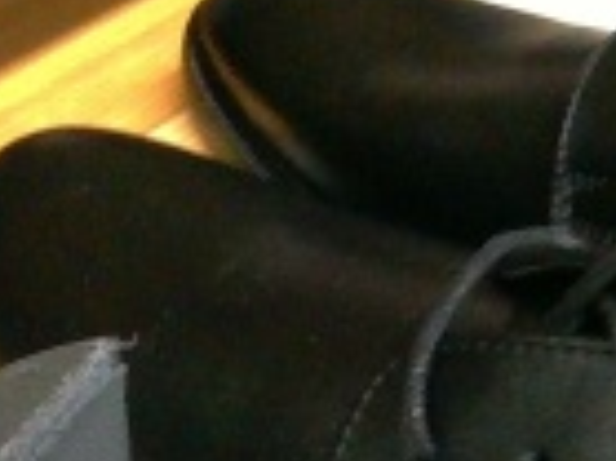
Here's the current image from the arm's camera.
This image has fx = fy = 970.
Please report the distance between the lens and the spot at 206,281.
17.4 cm
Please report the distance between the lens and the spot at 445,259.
16.2 cm
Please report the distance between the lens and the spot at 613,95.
18.3 cm
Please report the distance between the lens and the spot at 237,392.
15.4 cm
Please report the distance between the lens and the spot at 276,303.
16.2 cm
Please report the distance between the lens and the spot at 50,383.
9.0 cm
